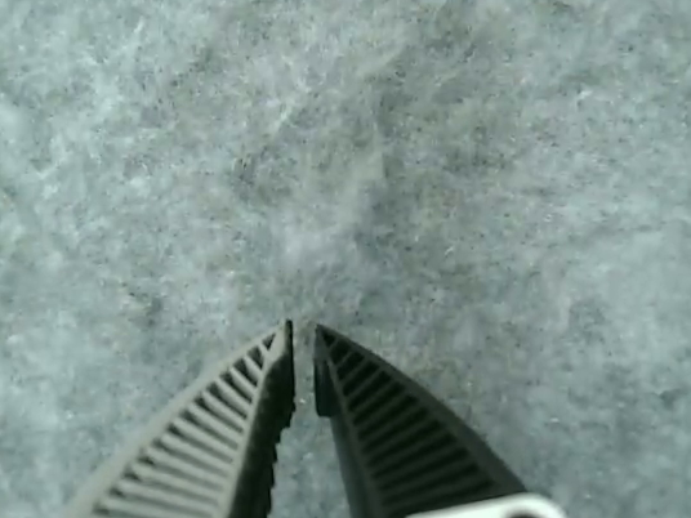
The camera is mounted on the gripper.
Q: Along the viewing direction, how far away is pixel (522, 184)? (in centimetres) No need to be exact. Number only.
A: 15
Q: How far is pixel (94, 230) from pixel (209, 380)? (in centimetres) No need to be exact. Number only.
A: 6
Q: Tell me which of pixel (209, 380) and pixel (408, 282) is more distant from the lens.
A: pixel (408, 282)
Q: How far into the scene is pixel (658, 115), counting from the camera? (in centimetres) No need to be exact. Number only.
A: 15
